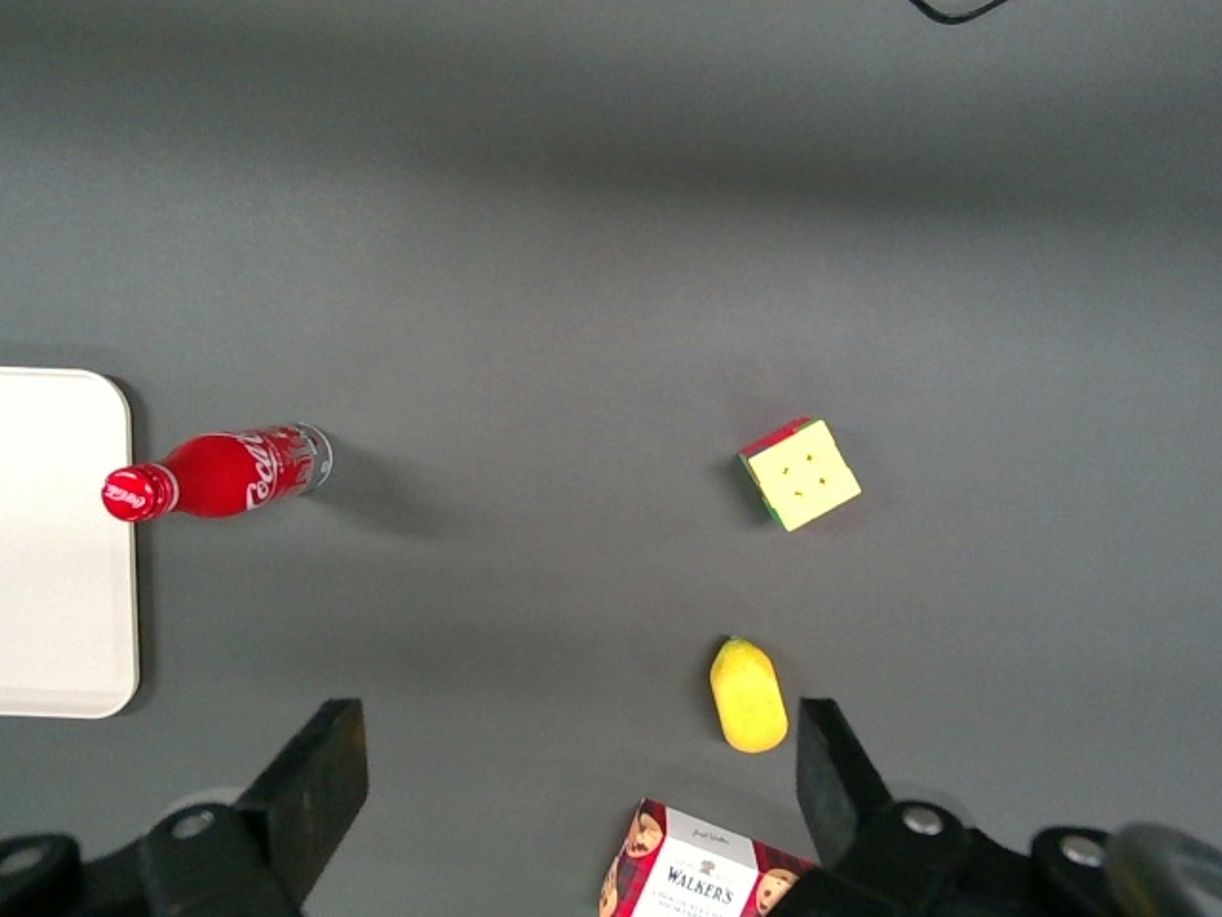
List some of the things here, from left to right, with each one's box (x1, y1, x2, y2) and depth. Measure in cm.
1. white tray: [0, 367, 137, 718]; 55.0 cm
2. red bottle: [101, 424, 332, 522]; 40.7 cm
3. red cookie box: [600, 799, 815, 917]; 52.4 cm
4. yellow mango: [710, 636, 789, 753]; 50.0 cm
5. yellow cube: [739, 416, 861, 531]; 47.2 cm

